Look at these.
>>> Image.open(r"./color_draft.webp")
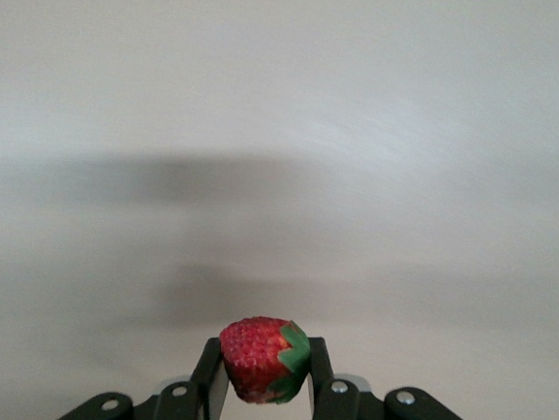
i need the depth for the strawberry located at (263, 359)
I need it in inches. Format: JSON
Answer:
{"result_in": 5.3}
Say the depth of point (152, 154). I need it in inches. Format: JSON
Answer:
{"result_in": 9.4}
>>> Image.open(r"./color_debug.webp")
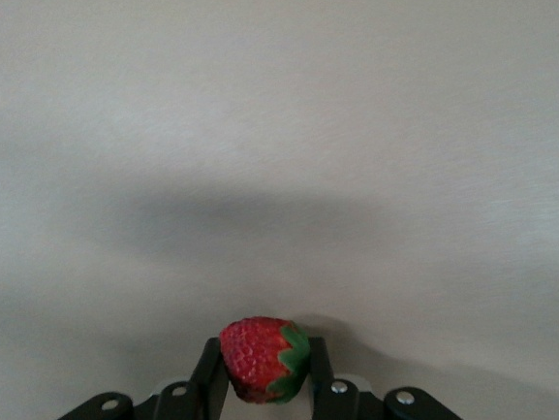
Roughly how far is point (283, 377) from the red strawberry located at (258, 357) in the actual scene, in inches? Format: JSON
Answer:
{"result_in": 0.5}
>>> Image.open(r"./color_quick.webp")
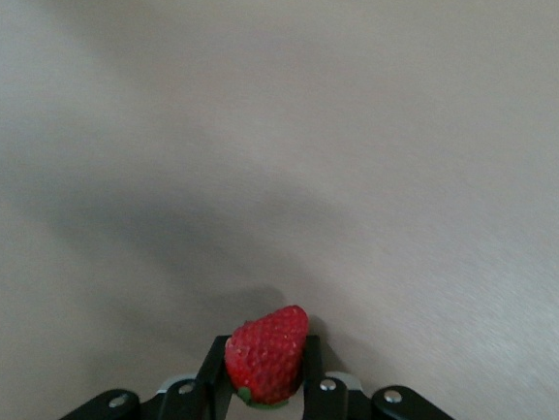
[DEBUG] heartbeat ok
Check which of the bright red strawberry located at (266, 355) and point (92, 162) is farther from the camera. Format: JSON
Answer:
{"result": "point (92, 162)"}
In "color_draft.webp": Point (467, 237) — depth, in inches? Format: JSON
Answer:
{"result_in": 9.5}
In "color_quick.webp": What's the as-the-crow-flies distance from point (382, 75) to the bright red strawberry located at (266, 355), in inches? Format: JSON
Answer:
{"result_in": 4.9}
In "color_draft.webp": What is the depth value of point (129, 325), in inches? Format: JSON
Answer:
{"result_in": 10.1}
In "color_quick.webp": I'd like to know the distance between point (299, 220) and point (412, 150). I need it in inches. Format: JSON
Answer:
{"result_in": 2.2}
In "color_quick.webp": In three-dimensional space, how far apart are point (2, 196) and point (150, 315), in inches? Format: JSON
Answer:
{"result_in": 4.0}
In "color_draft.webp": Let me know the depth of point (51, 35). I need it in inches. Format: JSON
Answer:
{"result_in": 9.0}
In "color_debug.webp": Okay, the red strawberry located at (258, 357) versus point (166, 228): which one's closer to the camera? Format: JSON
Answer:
{"result": "red strawberry located at (258, 357)"}
